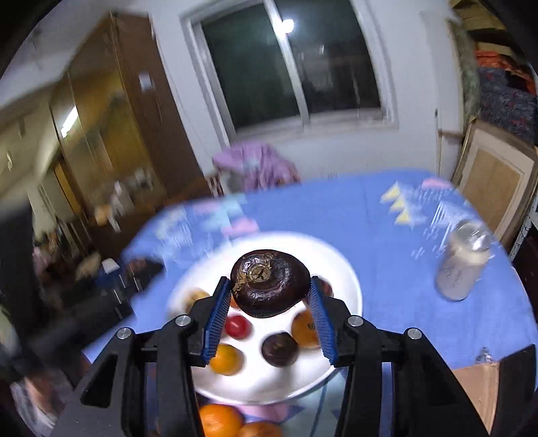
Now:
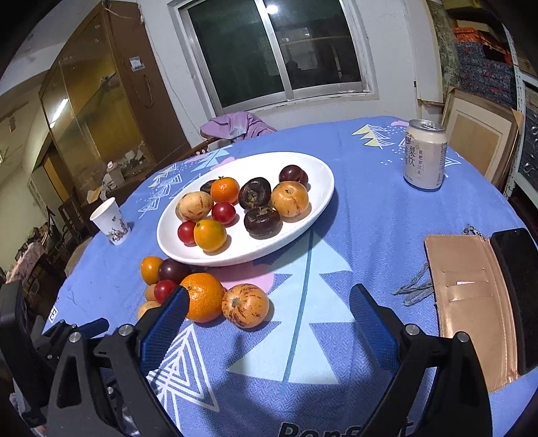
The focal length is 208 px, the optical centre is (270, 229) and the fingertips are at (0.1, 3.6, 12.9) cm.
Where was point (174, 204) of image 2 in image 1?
[184, 294]
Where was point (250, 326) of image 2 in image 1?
out of view
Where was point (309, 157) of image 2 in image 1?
[335, 255]
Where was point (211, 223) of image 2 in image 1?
[226, 350]
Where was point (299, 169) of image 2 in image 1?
[324, 283]
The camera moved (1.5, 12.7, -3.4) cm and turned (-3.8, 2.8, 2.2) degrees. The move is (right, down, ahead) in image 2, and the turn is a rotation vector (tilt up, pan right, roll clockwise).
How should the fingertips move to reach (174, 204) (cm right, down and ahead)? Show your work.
In image 1: (184, 294)
Lens distortion: too large to triangulate
Estimated depth ≈ 32.1 cm
Right of the camera ≈ -16.2 cm
Down from the camera ≈ -4.2 cm
Offset = (right, down, depth) − fingertips = (-16.2, -4.2, 32.1) − (0.1, 3.6, 12.9) = (-16.3, -7.8, 19.2) cm
Between the fingers? no
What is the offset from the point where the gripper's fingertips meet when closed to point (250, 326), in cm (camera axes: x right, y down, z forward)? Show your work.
In image 1: out of view, so can't triangulate
Estimated depth ≈ 15.4 cm
Right of the camera ≈ -1.7 cm
Down from the camera ≈ 7.8 cm
Offset = (right, down, depth) − fingertips = (-1.7, 7.8, 15.4) − (0.1, 3.6, 12.9) = (-1.8, 4.2, 2.5) cm
Between the fingers? no
